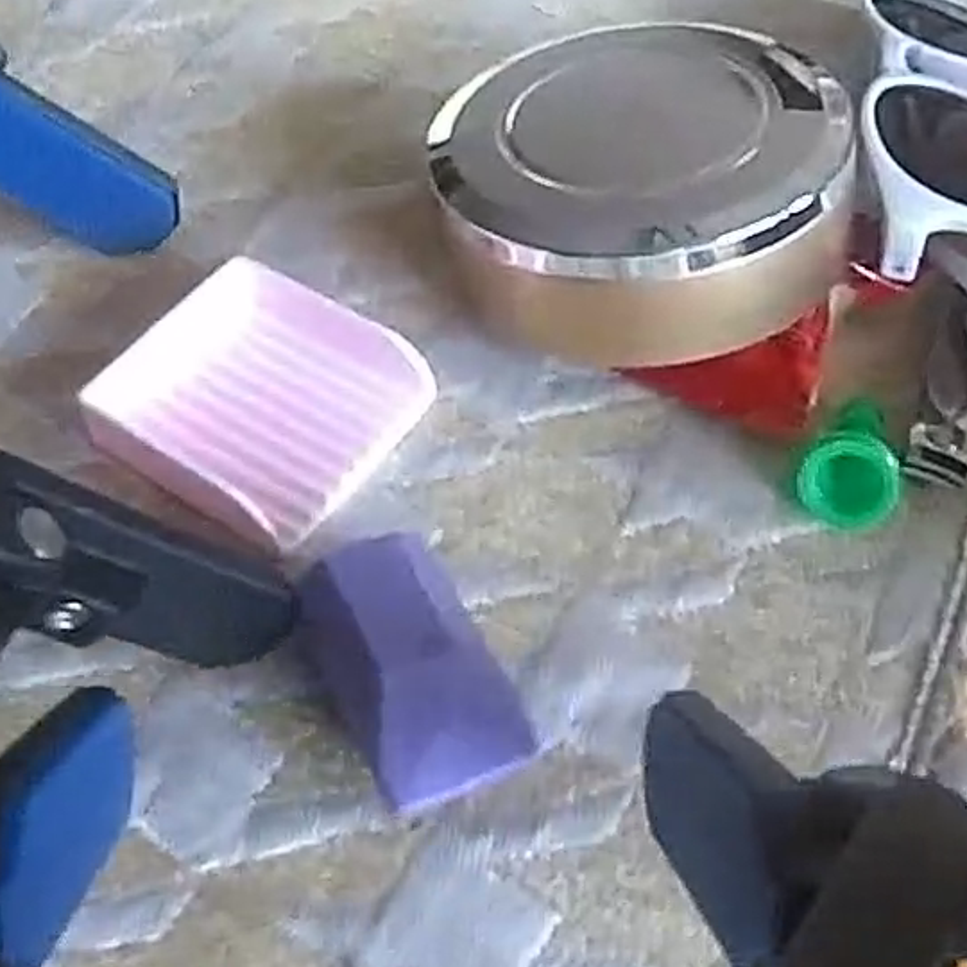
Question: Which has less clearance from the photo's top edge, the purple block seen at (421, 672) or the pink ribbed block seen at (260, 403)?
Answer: the pink ribbed block

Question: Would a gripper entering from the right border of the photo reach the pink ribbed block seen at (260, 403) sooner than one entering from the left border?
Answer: no

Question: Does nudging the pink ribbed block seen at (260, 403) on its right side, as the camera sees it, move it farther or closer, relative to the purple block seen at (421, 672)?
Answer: farther

